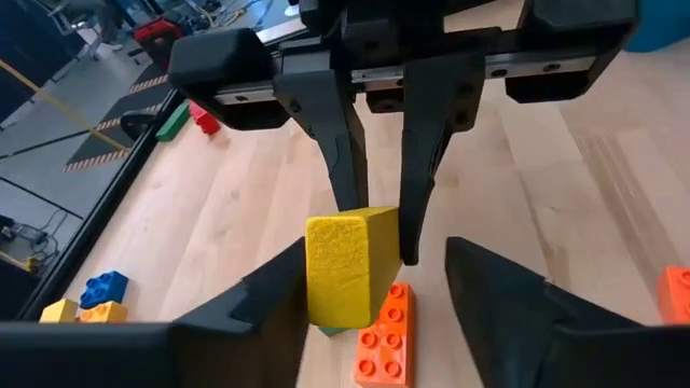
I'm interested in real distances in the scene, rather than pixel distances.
If I drew a straight line from point (52, 225) to point (206, 80), how long would it be? 2.911 m
How much is the distance from point (512, 43) to point (318, 88)? 0.081 m
Give the depth of point (515, 274) relative to the camera. 0.078 m
How far from the camera would you say point (512, 43) is? 0.141 m
How far does the camera sit from point (630, 190)? 0.239 m
Can you estimate how far point (630, 190) is from point (515, 274)? 0.227 m
Which is further off, point (52, 225) or point (318, 88)? Point (52, 225)
the depth at point (206, 80)? 0.150 m
